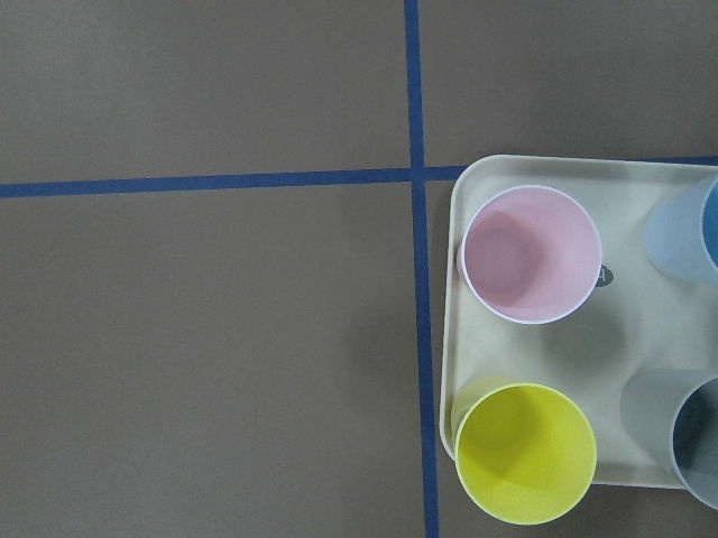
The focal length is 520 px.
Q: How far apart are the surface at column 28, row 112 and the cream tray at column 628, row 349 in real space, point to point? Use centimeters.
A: 46.8 cm
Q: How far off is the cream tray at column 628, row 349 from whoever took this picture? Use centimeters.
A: 36.7 cm
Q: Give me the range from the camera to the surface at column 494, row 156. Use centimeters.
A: 36.2 cm
